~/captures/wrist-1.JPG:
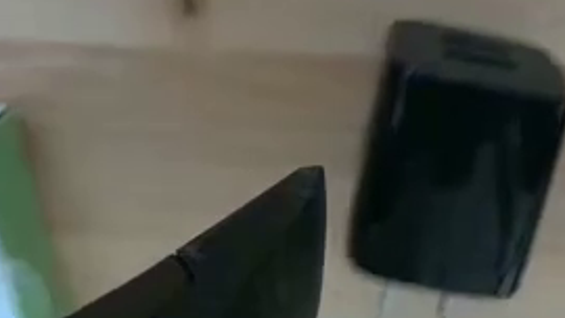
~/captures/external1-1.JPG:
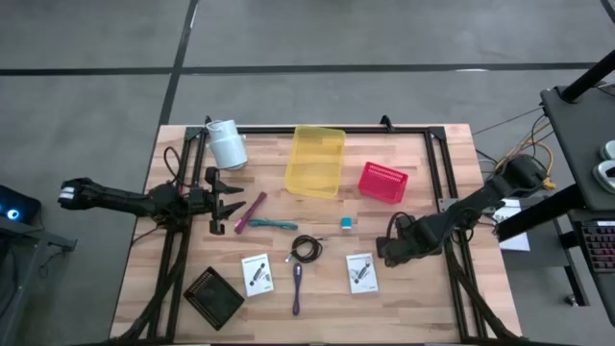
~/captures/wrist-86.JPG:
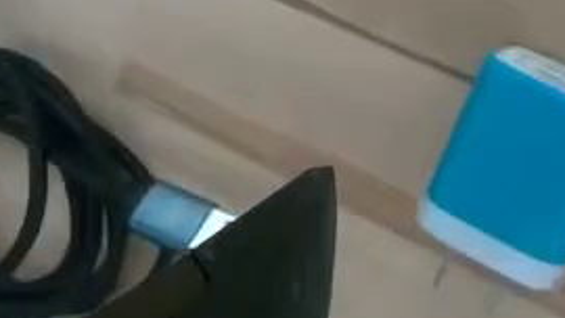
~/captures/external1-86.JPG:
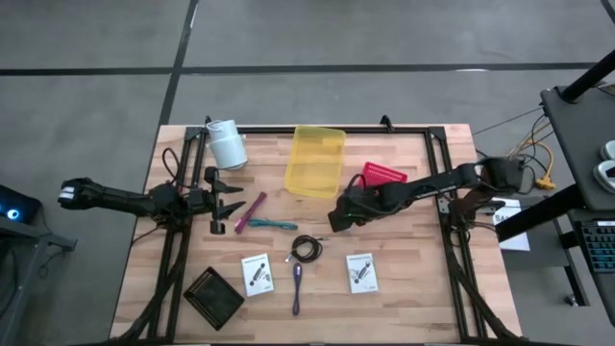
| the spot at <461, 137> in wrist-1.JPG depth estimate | 11.4 cm |
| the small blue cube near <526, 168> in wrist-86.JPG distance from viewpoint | 14.0 cm |
